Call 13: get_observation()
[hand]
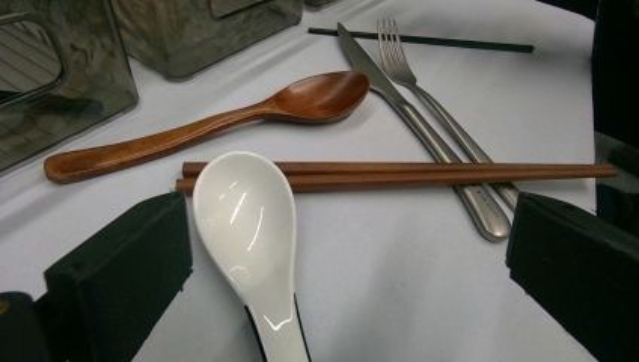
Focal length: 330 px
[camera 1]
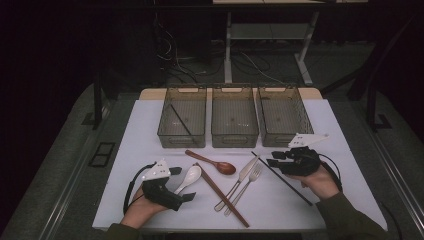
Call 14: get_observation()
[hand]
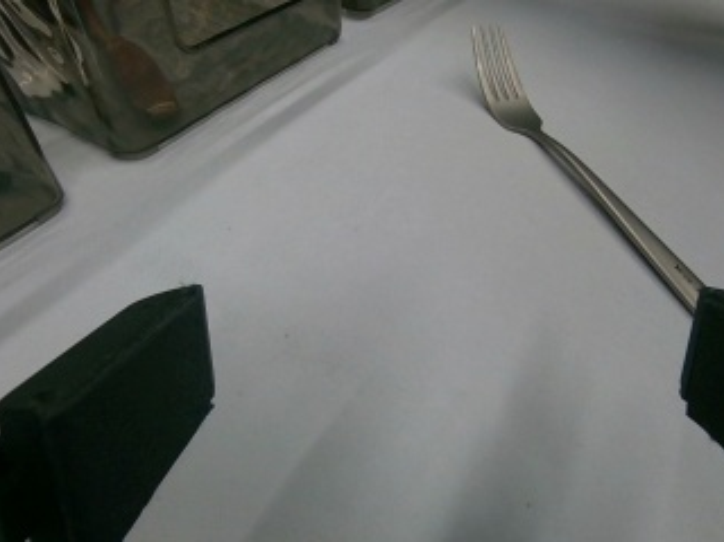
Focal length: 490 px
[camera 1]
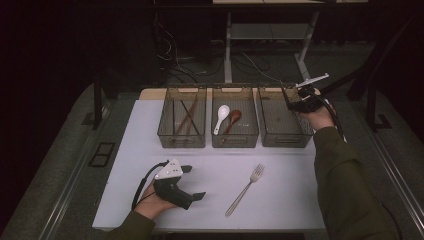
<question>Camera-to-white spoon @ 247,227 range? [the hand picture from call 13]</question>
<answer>Its depth is about 13.8 cm.</answer>
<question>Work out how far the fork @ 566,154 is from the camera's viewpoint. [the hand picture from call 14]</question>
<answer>Around 21.3 cm.</answer>
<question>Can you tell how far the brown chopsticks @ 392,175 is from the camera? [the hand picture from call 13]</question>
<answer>I'd say 17.5 cm.</answer>
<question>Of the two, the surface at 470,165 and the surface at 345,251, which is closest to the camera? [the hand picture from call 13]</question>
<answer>The surface at 345,251 is nearer the lens.</answer>
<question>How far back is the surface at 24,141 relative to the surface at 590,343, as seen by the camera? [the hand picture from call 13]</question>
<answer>8.7 cm.</answer>
